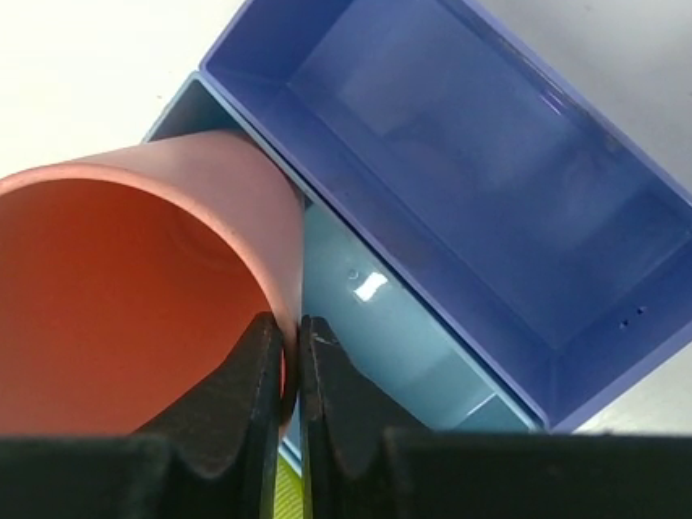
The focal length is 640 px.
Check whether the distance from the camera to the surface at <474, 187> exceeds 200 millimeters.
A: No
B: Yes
B: Yes
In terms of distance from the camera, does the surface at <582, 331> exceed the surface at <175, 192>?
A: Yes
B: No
A: Yes
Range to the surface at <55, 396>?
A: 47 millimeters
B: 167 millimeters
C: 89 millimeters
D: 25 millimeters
B: 167 millimeters
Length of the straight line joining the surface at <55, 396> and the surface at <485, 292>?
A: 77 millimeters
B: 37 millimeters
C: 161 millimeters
C: 161 millimeters
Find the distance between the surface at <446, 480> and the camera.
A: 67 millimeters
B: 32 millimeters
B: 32 millimeters
